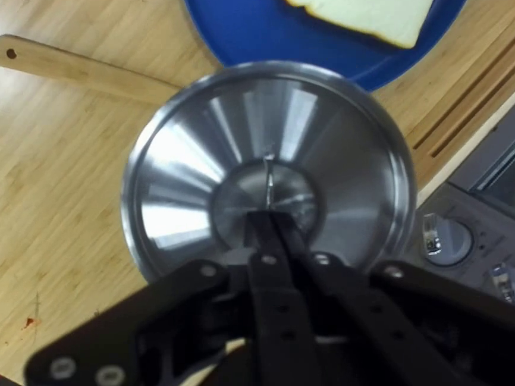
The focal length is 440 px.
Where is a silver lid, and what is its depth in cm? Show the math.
Pixel: (337, 151)
Edges: (123, 178), (410, 157)
Size in pixels = sqrt((410 - 123)^2 + (178 - 157)^2) = 288 px
Physical size: about 12.2 cm
Distance from the camera = focal length * physical size / size in pixels = 440 * 12.2 / 288 = 18.6 cm
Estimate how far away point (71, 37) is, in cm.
34.3
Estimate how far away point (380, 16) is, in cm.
35.0
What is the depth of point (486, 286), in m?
0.300
